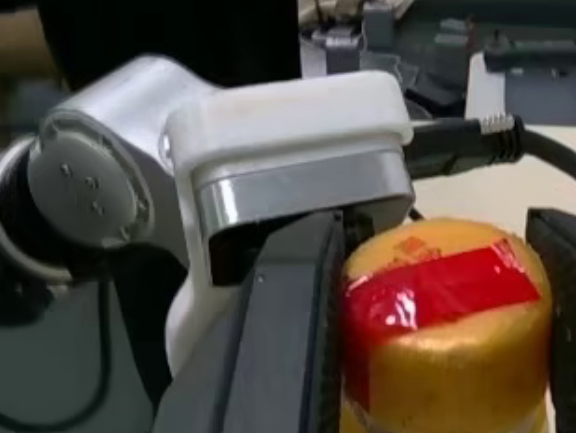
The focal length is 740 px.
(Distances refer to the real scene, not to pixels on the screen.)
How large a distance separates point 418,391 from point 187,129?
0.067 metres

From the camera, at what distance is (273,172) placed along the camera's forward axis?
0.128 metres

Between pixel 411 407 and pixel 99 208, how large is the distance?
20.8 centimetres

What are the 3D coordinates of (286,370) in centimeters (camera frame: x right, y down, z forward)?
(0.0, 1.3, 6.7)

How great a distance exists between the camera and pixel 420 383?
0.273ft

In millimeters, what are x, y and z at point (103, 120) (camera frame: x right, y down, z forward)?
(-61, -32, 252)

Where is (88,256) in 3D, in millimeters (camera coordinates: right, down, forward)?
(-79, 15, 308)

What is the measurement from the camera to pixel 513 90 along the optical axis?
1097mm

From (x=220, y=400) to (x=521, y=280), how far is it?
0.129 feet

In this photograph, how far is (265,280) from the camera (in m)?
0.078

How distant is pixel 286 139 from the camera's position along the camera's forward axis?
12.9 centimetres

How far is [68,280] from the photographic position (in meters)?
0.323

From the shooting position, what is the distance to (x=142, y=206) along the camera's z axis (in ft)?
0.863

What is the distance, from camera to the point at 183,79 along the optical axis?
27.8 centimetres

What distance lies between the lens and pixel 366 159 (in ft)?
0.433

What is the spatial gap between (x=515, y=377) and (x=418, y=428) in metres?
0.013

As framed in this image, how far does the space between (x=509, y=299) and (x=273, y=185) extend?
0.171 ft

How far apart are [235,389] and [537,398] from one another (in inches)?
1.62
